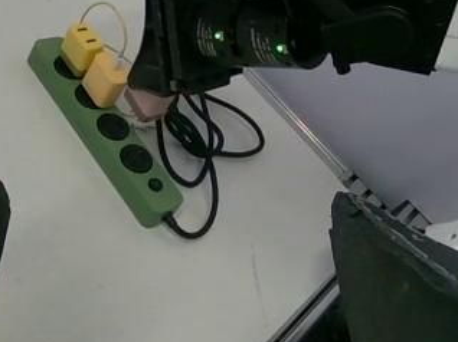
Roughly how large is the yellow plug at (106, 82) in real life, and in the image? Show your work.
Physical size ≈ 4.3 cm
Opposite edges: (89, 67), (119, 94)
Size in the image = √((119 − 89)² + (94 − 67)²) = 40 px
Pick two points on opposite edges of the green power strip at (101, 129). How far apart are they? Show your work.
Physical size ≈ 5.0 cm
Opposite edges: (84, 142), (122, 115)
Size in the image = √((122 − 84)² + (142 − 115)²) = 47 px
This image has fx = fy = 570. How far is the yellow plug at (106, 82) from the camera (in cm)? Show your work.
Distance = focal length × physical size / size in the image = 570 × 4.3 / 40 = 61.3 cm
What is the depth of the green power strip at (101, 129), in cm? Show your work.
Distance = focal length × physical size / size in the image = 570 × 5.0 / 47 = 60.6 cm
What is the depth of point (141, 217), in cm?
57.9
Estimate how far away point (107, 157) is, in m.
0.59
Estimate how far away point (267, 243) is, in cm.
64.9
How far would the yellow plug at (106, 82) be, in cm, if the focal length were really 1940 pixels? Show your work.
Distance = focal length × physical size / size in the image = 1940 × 4.3 / 40 = 208.6 cm
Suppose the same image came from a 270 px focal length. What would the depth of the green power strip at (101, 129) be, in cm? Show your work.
Distance = focal length × physical size / size in the image = 270 × 5.0 / 47 = 28.7 cm
